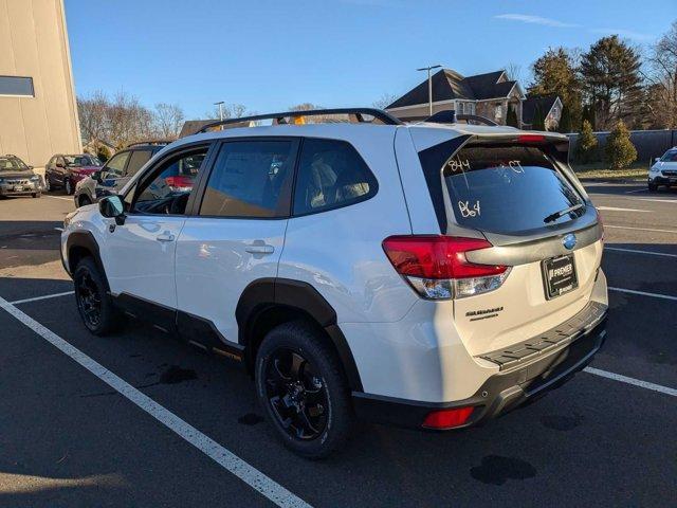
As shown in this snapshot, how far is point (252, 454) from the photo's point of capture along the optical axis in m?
3.12

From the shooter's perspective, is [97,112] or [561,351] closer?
[561,351]

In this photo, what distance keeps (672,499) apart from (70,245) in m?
5.09

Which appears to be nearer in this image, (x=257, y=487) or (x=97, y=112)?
(x=257, y=487)

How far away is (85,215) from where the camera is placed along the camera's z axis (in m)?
4.95

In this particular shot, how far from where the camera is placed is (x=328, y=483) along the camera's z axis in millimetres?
2846

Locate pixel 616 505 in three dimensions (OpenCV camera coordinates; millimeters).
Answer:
(1348, 1220, 2607)

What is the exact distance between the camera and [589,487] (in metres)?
2.75

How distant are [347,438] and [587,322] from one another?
150 cm

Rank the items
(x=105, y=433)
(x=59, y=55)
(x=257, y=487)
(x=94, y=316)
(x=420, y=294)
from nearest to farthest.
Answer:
(x=420, y=294)
(x=257, y=487)
(x=105, y=433)
(x=94, y=316)
(x=59, y=55)

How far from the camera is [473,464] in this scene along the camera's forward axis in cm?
300

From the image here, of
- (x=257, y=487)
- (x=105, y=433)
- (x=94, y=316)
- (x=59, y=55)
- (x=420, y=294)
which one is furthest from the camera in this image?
(x=59, y=55)

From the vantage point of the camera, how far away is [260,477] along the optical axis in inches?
114

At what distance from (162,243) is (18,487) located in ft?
5.51

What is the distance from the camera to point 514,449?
312 cm

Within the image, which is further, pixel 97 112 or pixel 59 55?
pixel 97 112

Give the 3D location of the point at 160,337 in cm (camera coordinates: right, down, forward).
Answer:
(-167, 78, 504)

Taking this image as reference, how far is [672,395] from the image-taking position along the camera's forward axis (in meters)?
3.72

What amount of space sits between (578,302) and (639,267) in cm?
512

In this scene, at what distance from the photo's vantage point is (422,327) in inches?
93.3

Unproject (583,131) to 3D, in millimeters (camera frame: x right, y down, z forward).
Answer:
(14274, -7121, 31297)

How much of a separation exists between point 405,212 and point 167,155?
2.34m

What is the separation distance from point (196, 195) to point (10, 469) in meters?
1.94
